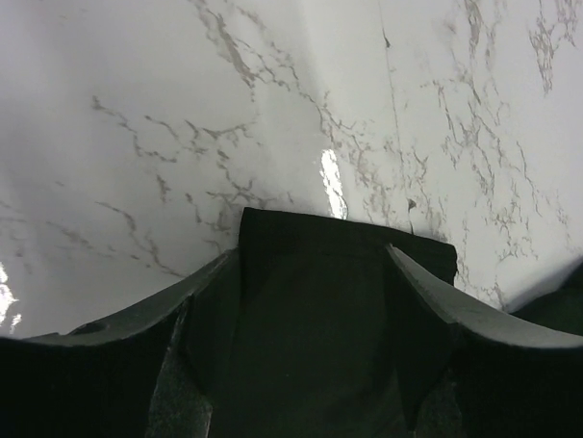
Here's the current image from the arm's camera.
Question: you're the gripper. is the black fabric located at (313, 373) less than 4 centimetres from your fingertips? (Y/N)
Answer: N

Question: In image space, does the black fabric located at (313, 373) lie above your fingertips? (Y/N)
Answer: N

